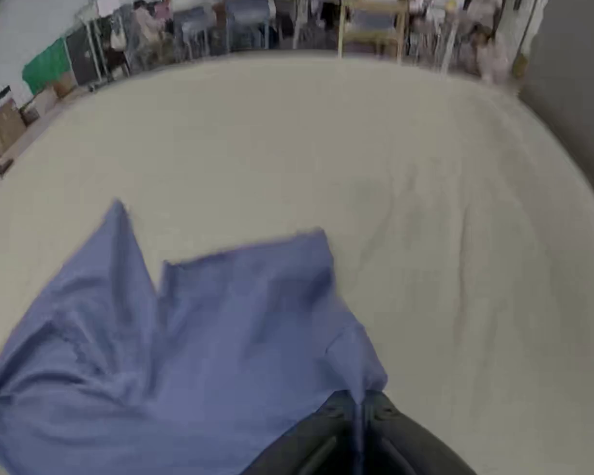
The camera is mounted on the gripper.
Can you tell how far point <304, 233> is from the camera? 293 millimeters, roughly.
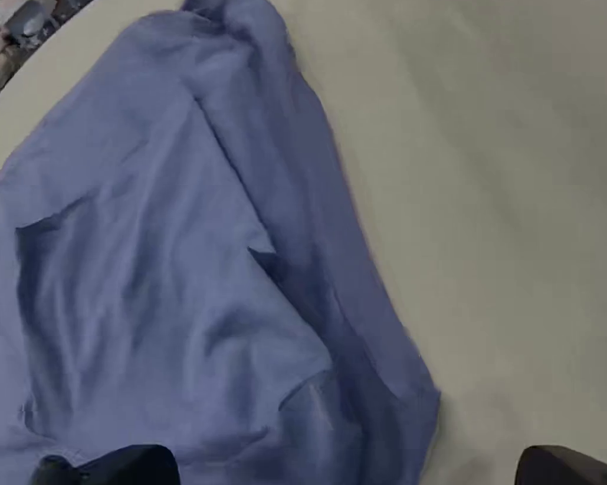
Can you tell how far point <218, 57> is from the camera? 225 millimeters, roughly.
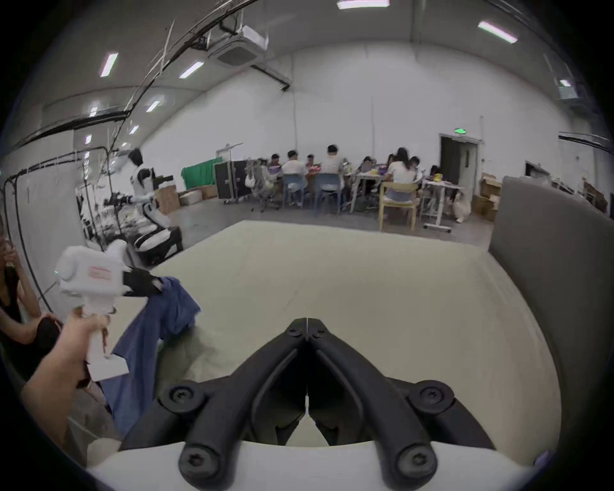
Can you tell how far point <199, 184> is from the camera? 7434 millimeters, roughly.
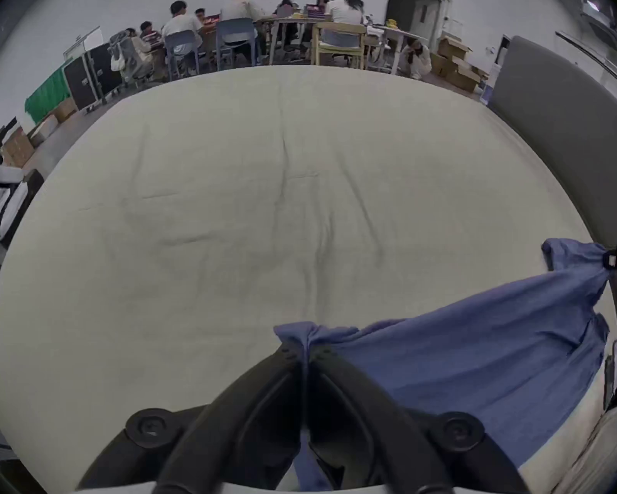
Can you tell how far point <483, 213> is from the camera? 306 millimeters, roughly.
